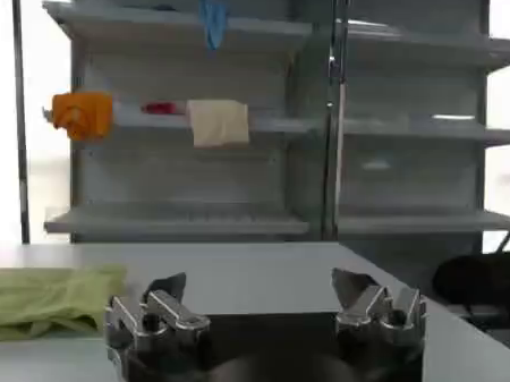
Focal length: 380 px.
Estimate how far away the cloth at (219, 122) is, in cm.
127.8
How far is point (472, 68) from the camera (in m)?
1.71
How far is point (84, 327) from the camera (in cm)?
38.8
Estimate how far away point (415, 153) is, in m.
1.73
